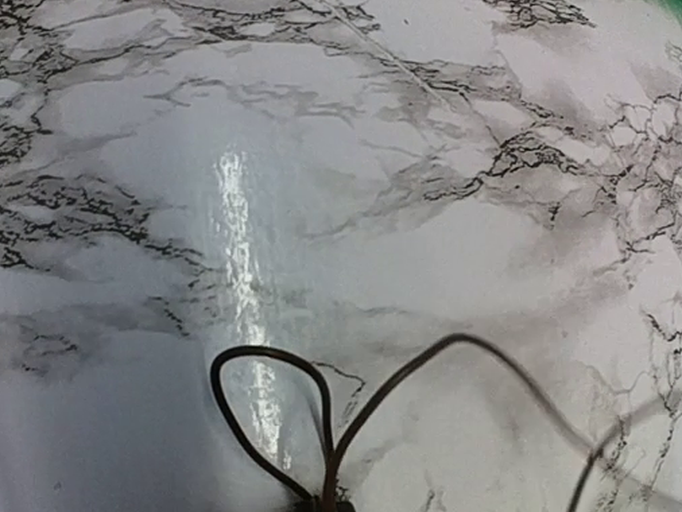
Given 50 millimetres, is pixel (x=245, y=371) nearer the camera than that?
no
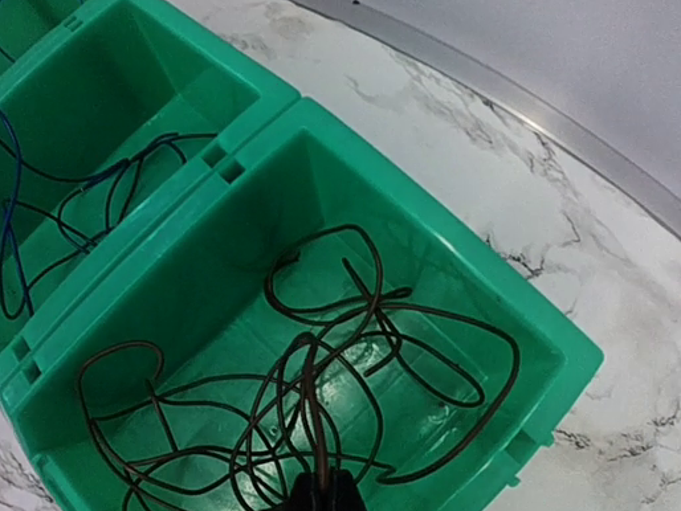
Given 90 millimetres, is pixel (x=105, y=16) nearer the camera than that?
no
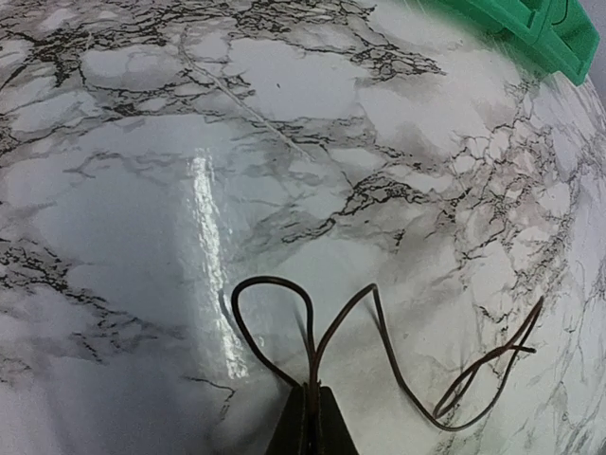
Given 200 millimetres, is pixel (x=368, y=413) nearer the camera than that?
yes
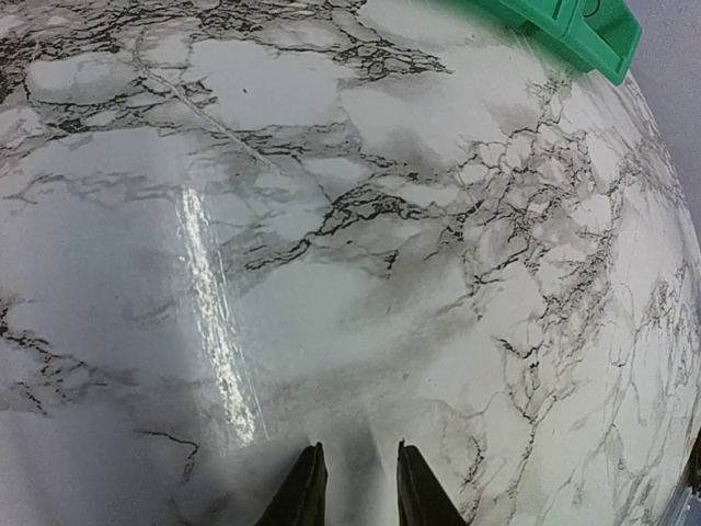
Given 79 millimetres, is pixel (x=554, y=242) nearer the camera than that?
no
